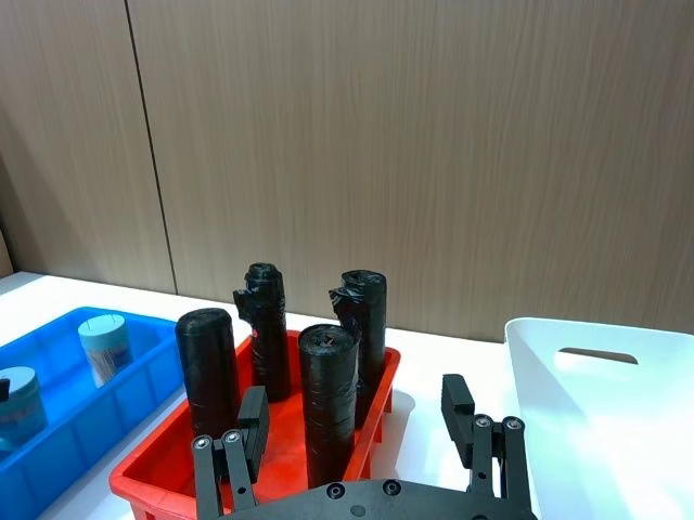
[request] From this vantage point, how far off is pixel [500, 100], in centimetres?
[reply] 50.4 centimetres.
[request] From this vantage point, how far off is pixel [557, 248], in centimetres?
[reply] 54.4 centimetres.
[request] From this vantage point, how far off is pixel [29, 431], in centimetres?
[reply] 40.7 centimetres.
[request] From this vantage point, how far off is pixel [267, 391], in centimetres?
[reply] 48.5 centimetres.
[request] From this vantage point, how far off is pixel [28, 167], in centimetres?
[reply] 76.9 centimetres.
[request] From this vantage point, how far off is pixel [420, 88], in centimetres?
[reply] 52.6 centimetres.
